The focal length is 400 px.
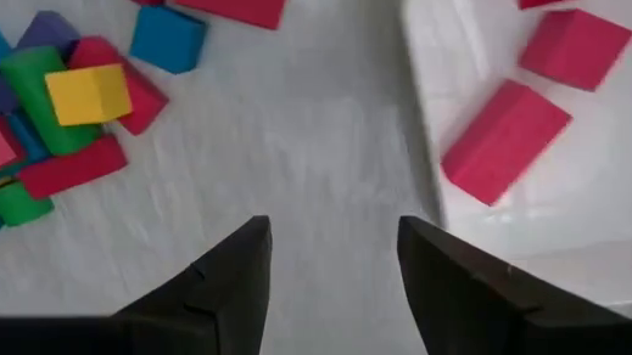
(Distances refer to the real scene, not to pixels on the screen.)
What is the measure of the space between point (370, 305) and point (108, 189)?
8.22 inches

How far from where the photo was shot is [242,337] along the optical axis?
0.081 meters

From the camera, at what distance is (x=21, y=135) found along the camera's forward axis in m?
0.235

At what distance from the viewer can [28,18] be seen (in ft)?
0.793

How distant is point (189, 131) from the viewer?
0.259 metres

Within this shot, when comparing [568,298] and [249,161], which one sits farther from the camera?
[249,161]

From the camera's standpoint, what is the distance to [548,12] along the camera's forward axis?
0.683 feet

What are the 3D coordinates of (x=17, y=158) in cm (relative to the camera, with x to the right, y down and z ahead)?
(-18.0, -1.1, 22.7)

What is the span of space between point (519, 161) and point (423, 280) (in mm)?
146

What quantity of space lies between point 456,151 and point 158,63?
0.174 metres

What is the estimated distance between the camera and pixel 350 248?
277mm

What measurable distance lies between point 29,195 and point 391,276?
263 mm

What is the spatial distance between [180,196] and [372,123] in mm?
142

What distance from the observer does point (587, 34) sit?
18.5cm

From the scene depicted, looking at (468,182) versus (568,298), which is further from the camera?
(468,182)

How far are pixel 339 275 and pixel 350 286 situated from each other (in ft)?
0.039

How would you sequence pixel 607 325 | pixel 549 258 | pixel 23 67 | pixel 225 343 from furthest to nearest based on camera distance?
pixel 549 258 > pixel 23 67 > pixel 225 343 > pixel 607 325

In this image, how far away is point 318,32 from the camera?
22.9 centimetres

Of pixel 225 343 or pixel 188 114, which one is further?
pixel 188 114

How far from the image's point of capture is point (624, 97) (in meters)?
0.223

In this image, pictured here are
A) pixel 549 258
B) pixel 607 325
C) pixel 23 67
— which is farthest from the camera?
pixel 549 258

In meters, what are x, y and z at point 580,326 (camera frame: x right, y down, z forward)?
(0.032, 0.018, 0.050)

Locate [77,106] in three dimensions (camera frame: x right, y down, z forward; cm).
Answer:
(-13.2, -3.9, 21.0)
